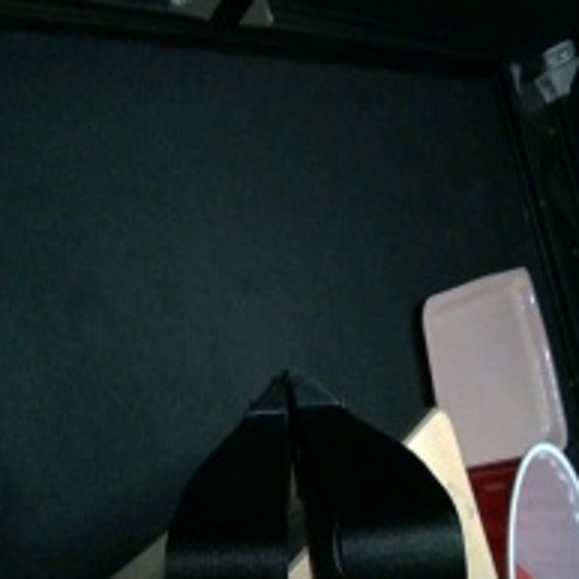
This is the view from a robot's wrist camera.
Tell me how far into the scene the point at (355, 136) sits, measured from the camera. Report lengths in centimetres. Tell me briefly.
The point at (355, 136) lies at roughly 37.1 cm from the camera.
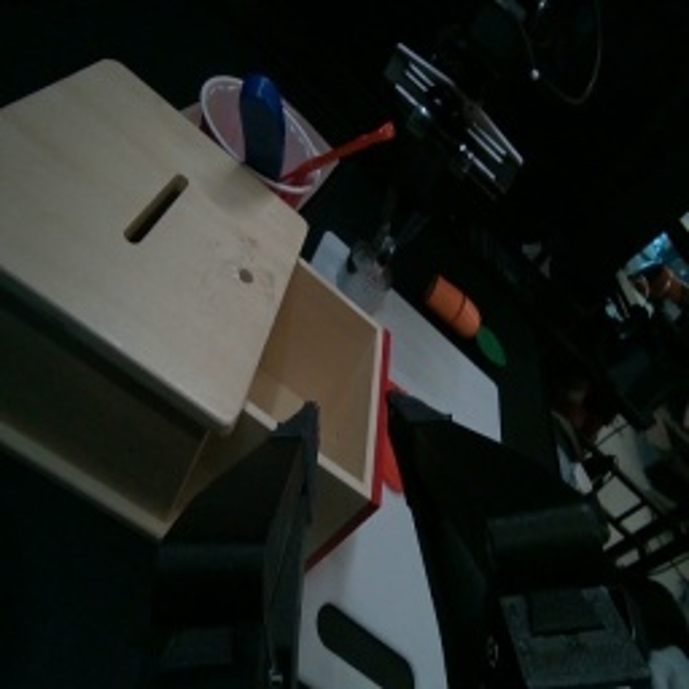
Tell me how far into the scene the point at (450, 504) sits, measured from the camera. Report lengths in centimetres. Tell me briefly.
The point at (450, 504) lies at roughly 9.6 cm from the camera.
